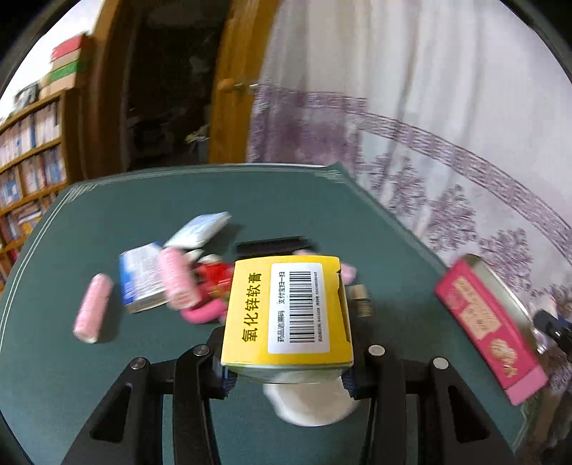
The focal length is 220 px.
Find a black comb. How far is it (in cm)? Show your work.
Location: (274, 245)
Edges: (235, 251), (314, 243)
Size in the image = √((314 - 235)² + (251 - 243)²) = 79 px
True size ≈ 10.6 cm
Distance = focal length · true size / size in the image = 220 · 10.6 / 79 = 29.5 cm
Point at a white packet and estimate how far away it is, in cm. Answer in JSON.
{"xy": [200, 231], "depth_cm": 25.2}
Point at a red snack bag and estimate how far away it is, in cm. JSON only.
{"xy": [215, 275], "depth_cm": 17.3}
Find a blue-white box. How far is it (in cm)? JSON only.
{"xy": [141, 281], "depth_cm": 19.1}
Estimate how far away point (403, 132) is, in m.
0.375
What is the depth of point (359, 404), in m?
0.153
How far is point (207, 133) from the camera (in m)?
3.067
